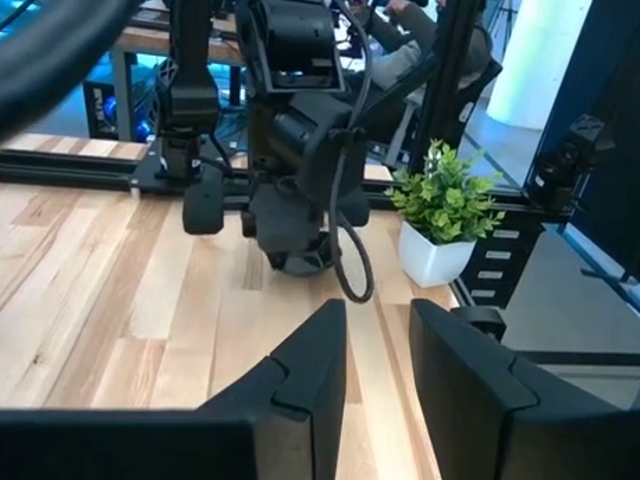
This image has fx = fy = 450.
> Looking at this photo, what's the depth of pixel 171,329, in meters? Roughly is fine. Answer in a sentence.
In this image, the depth of pixel 171,329 is roughly 0.44 meters.
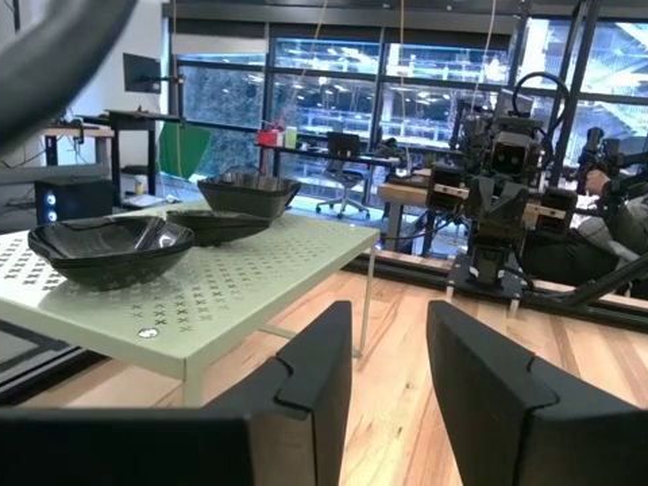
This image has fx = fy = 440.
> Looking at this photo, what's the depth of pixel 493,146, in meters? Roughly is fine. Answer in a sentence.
In this image, the depth of pixel 493,146 is roughly 0.60 meters.
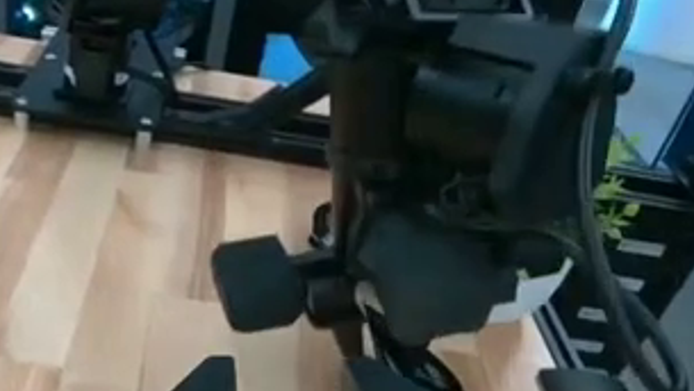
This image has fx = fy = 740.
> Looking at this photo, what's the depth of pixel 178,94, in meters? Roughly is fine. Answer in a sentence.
In this image, the depth of pixel 178,94 is roughly 0.69 meters.
